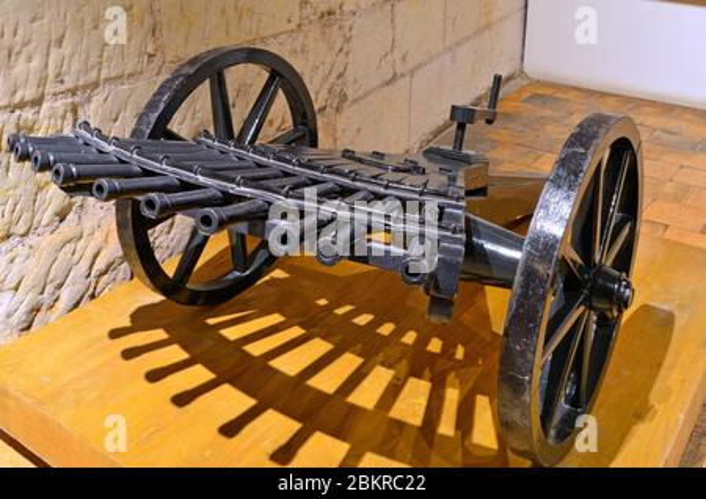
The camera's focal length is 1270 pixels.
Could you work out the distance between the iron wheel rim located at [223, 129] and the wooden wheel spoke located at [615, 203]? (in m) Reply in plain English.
My estimate is 0.65 metres.

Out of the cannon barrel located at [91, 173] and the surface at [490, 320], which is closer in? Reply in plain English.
The cannon barrel located at [91, 173] is closest.

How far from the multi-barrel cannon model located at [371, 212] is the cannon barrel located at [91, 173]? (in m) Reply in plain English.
That's roughly 0.37 metres.

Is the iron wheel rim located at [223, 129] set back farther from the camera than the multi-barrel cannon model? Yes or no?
Yes

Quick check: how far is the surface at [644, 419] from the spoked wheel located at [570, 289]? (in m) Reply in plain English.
I'd say 0.28 metres.

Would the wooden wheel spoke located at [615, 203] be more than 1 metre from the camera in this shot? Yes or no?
Yes

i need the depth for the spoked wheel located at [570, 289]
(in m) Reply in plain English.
I'd estimate 1.76 metres.

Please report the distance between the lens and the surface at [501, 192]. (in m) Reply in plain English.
2.18 metres from the camera.

